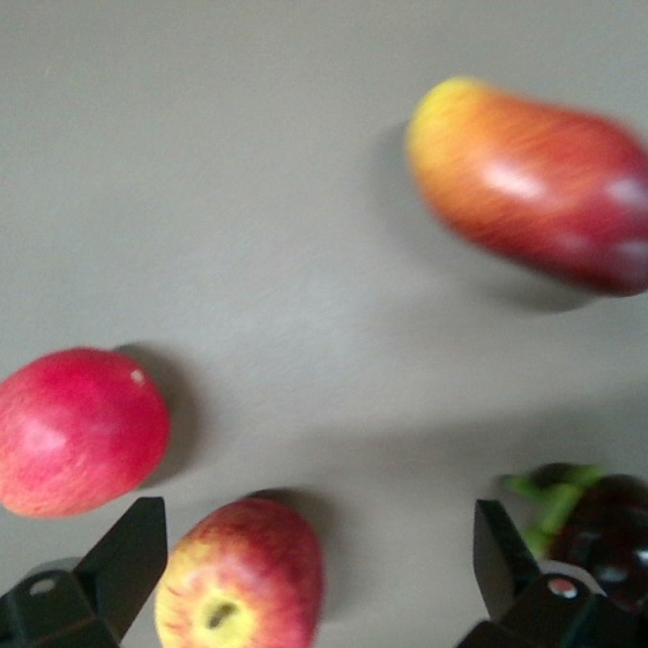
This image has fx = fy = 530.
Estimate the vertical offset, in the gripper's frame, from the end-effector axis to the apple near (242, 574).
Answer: Down by 1.4 inches
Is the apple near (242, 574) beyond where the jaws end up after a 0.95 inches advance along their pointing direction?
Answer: Yes
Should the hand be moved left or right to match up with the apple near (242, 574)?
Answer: Left
